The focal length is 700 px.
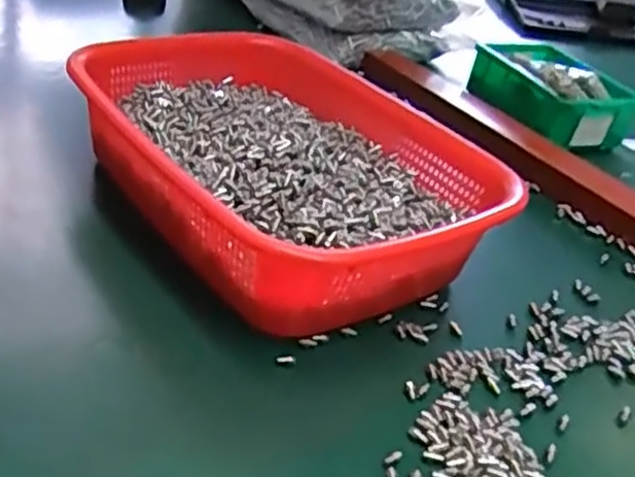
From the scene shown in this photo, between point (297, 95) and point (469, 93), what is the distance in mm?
231

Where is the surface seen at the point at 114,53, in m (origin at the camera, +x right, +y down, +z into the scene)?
(-0.148, -0.135, 0.500)

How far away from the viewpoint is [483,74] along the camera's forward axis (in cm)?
74.8

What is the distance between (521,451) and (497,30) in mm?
618

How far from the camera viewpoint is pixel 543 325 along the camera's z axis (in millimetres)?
446

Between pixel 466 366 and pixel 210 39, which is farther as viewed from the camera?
pixel 210 39

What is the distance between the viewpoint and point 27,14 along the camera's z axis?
132.4cm

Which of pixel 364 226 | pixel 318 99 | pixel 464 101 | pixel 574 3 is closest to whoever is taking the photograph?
pixel 364 226

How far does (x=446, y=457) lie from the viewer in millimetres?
337

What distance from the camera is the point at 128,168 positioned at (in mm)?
445

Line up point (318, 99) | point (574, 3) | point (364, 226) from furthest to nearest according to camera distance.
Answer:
1. point (574, 3)
2. point (318, 99)
3. point (364, 226)

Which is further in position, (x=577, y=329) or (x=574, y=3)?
(x=574, y=3)

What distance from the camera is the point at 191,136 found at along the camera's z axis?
48.1cm

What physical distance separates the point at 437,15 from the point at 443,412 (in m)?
0.578

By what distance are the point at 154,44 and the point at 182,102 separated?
5.6 cm

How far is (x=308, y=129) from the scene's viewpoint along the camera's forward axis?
0.498m

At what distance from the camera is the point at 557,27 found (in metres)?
1.048

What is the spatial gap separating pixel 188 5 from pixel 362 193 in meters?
0.703

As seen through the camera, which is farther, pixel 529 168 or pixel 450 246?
pixel 529 168

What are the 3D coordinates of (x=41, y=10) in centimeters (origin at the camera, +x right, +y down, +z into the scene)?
(-53.3, -44.0, 131.1)

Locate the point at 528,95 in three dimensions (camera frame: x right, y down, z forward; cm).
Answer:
(19.4, -13.3, 68.8)

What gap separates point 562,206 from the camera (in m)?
0.589
